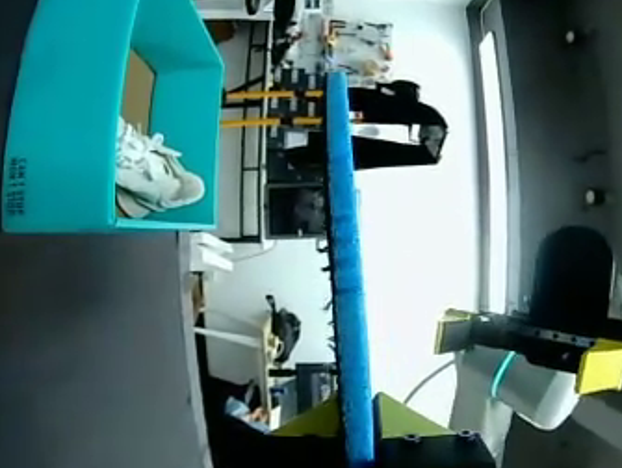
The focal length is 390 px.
In this picture, how far from the camera is the point at <114, 331>?
(A) 0.53 m
(B) 0.93 m
=> A
Checking: how far is the point at <279, 82> from my camera right now?
(A) 4.80 m
(B) 2.75 m
(C) 0.90 m
(D) 1.58 m
=> B
What distance separates the point at <251, 169> from the camera?
(A) 3.16 m
(B) 7.40 m
(C) 4.84 m
(D) 11.32 m
=> A
Depth to the point at <409, 357>, please.
(A) 1.48 m
(B) 6.74 m
(C) 0.69 m
(D) 3.15 m
=> D
